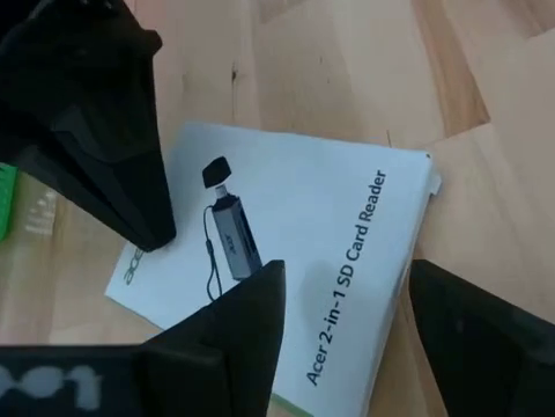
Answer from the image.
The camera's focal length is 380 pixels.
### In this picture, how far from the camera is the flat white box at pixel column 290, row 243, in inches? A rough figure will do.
I'd estimate 5 in.

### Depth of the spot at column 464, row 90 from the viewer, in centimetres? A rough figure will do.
The depth is 13 cm.

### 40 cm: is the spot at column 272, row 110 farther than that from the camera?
no

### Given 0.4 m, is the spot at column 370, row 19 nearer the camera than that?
yes

